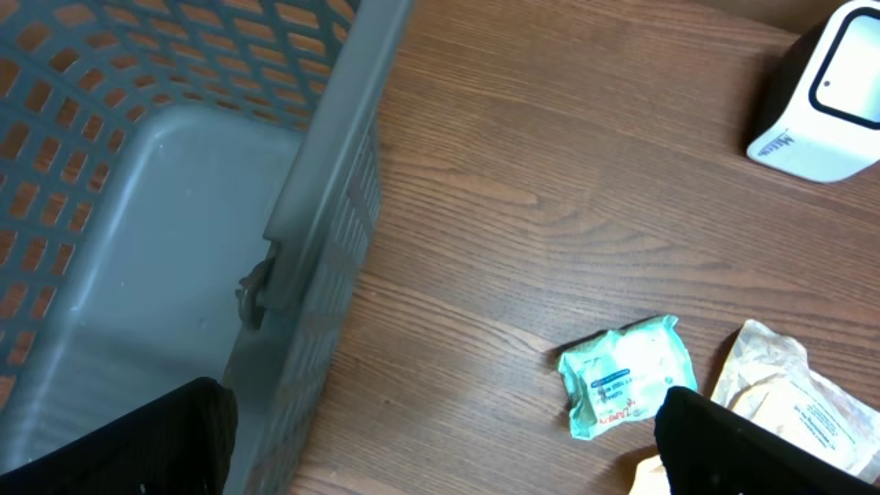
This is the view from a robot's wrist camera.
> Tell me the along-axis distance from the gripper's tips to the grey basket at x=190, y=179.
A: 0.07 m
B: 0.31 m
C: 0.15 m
B
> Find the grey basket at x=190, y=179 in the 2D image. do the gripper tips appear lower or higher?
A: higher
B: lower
B
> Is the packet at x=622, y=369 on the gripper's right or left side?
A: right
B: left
A
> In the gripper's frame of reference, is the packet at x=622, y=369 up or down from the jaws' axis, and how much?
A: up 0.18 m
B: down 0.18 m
B
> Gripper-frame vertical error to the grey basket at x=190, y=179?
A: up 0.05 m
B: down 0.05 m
B
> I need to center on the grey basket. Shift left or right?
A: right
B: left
B
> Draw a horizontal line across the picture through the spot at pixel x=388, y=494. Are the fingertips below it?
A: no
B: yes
A
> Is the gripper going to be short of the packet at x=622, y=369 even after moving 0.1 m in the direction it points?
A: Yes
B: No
A
